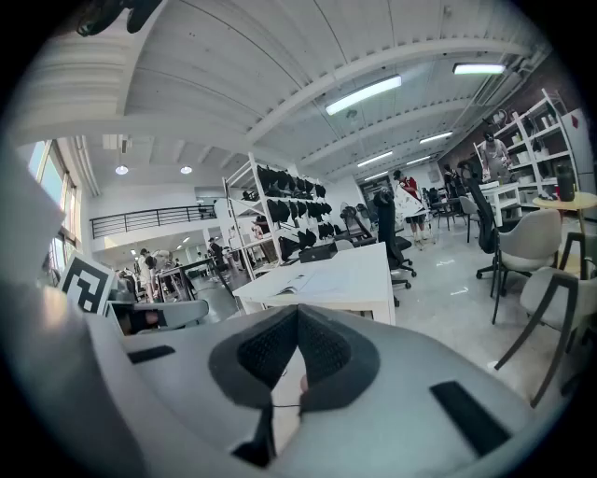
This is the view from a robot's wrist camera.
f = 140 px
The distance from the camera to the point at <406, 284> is 4 feet.
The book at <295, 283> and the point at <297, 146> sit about 11 feet from each other.
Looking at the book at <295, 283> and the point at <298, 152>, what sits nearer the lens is the book at <295, 283>.
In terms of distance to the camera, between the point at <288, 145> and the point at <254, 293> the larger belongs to the point at <288, 145>.
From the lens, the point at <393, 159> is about 12 feet away.
